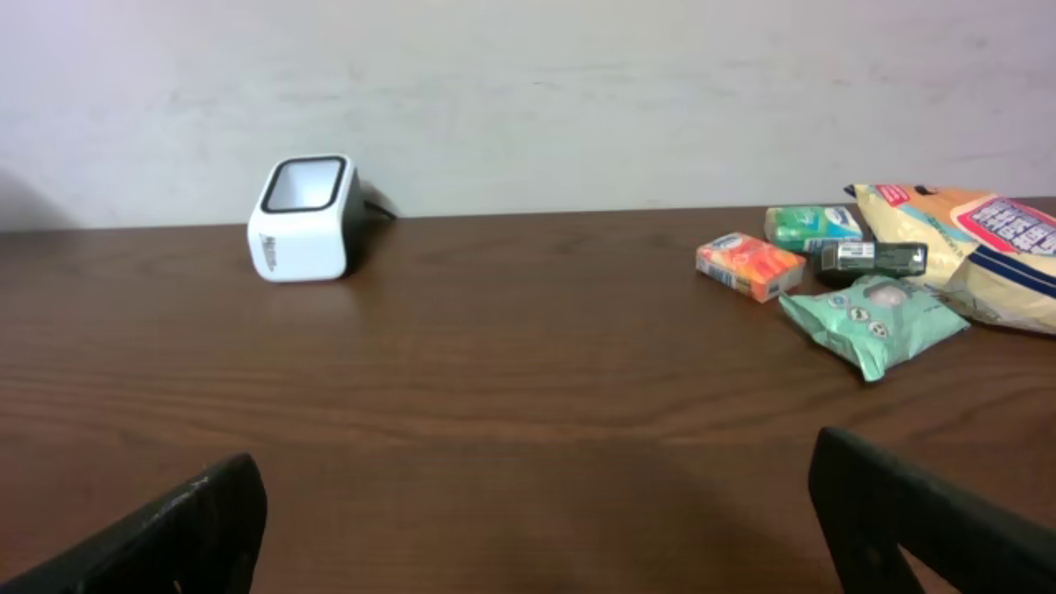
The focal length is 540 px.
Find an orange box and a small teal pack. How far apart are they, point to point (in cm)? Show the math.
Orange box: at (749, 264), depth ≈ 42.9 cm
Small teal pack: at (801, 228), depth ≈ 47.4 cm
Difference in the image plane ≈ 7.4 cm
Depth difference = 47.4 − 42.9 = 4.5 cm
Straight-line distance = √(difference in the image plane² + depth difference²) = √(7.4² + 4.5²) = 8.7 cm
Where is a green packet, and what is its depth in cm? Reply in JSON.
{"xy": [878, 320], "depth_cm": 35.3}
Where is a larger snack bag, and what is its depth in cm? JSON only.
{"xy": [947, 216], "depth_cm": 43.3}
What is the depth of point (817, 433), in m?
0.317
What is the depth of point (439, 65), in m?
0.536
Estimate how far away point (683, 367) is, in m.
0.375
